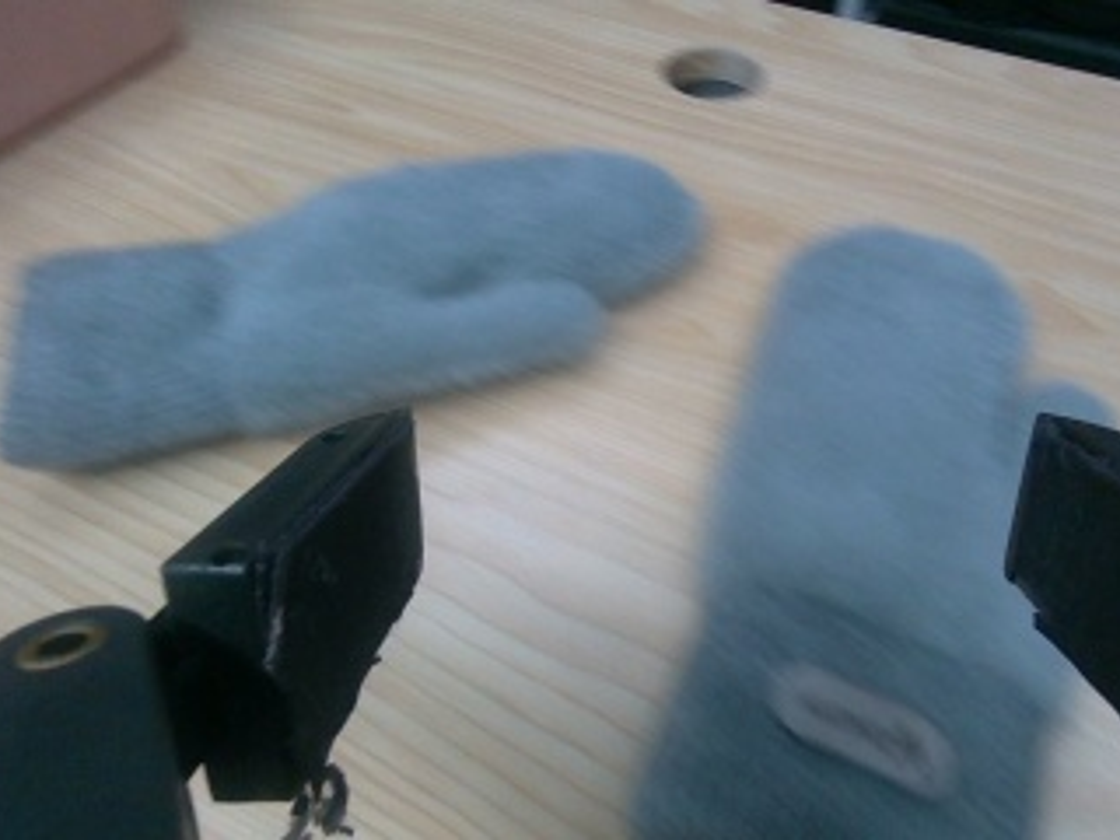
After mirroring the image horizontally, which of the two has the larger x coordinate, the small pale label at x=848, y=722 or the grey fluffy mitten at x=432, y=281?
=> the grey fluffy mitten
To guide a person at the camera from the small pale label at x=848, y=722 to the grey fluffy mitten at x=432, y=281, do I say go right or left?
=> left
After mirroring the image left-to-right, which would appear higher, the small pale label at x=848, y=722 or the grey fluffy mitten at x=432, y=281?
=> the grey fluffy mitten
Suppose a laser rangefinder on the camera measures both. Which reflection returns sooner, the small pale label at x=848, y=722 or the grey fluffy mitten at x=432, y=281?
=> the small pale label
